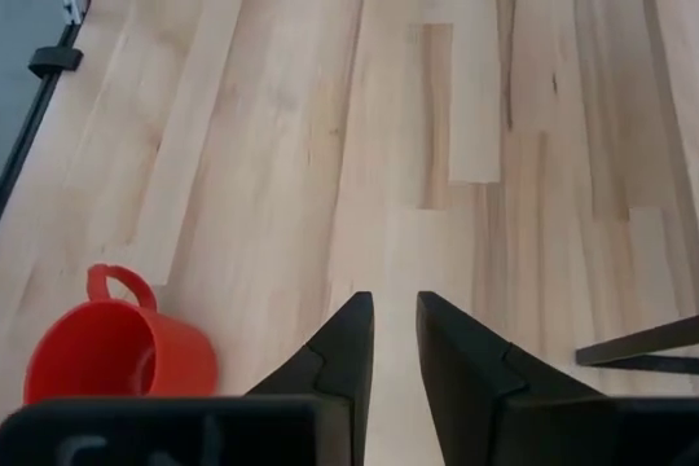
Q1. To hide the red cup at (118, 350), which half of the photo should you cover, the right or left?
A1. Left.

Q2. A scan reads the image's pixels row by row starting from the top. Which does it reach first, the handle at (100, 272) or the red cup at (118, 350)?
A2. The handle.

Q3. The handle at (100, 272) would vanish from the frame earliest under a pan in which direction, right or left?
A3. Right.

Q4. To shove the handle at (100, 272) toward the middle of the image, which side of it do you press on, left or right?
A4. Left.

